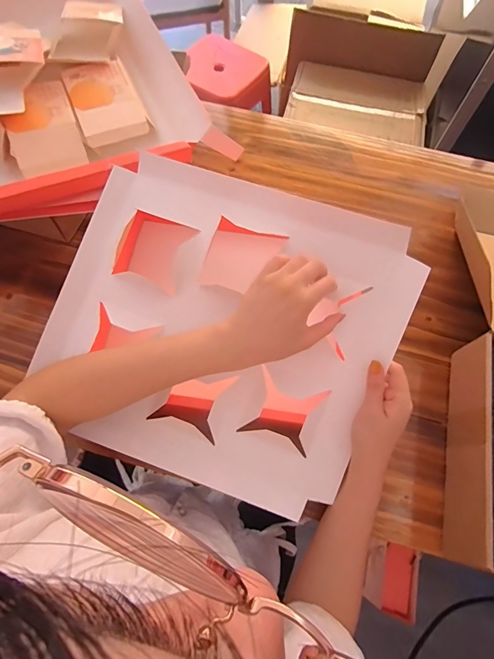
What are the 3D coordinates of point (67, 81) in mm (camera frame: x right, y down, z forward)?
(-254, -351, 501)

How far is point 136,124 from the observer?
18.73 inches

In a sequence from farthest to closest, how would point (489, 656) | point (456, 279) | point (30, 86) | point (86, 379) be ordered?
point (489, 656), point (456, 279), point (30, 86), point (86, 379)

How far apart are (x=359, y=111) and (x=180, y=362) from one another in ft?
3.922

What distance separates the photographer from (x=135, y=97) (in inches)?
19.93

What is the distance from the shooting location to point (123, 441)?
40.9cm

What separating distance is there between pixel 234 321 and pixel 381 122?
112.4cm

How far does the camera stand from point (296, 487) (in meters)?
0.412

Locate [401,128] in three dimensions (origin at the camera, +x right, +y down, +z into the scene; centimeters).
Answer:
(48.7, -63.4, 111.6)

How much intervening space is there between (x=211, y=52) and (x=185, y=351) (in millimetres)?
1351

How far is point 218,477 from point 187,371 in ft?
0.502

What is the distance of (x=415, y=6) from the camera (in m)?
1.602

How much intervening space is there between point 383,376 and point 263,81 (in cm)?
125.4

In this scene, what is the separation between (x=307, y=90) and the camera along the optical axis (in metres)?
1.209

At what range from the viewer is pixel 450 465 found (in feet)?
1.450

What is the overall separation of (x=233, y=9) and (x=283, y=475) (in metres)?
2.643

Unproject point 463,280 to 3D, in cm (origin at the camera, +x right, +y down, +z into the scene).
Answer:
(34.6, -7.8, 56.4)

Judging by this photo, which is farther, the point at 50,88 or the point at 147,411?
the point at 50,88

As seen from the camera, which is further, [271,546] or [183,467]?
[271,546]

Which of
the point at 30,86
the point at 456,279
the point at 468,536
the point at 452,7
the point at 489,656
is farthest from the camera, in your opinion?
the point at 452,7

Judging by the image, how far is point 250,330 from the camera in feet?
1.081

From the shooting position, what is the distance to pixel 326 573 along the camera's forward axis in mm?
375
